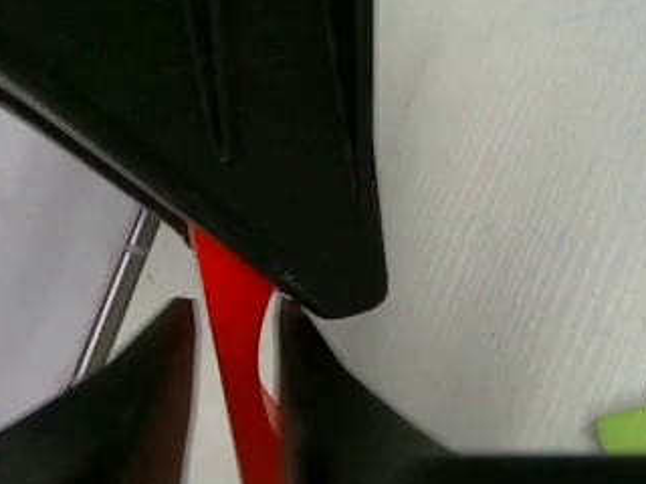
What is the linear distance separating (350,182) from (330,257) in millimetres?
12

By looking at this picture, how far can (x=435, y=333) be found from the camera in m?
0.30

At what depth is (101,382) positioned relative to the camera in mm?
101

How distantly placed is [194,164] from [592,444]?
0.670 ft

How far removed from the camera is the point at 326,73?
0.12 metres

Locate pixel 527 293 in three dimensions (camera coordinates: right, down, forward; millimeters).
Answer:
(73, 18, 288)

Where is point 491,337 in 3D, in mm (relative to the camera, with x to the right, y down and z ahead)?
(60, 34, 289)

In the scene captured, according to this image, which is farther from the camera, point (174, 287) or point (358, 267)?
point (174, 287)

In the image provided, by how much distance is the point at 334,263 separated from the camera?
0.13m

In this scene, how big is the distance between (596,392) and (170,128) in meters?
0.21

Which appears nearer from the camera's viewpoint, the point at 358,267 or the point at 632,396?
the point at 358,267

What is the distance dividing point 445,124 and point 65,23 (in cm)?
22.5

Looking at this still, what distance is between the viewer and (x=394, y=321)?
11.98 inches

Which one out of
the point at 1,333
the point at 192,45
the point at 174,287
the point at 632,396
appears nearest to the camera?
the point at 192,45

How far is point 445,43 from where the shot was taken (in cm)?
32.1

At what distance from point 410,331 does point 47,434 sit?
227 millimetres

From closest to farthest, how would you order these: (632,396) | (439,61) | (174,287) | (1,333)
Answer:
(632,396) < (439,61) < (174,287) < (1,333)

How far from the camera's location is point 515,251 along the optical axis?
0.29m

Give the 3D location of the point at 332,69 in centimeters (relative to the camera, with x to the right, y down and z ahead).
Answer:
(0.1, -2.7, 12.2)

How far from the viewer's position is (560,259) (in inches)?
11.28

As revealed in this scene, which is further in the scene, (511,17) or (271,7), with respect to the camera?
(511,17)

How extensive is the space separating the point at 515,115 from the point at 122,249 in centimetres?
18.0

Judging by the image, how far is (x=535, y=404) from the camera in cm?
27.9
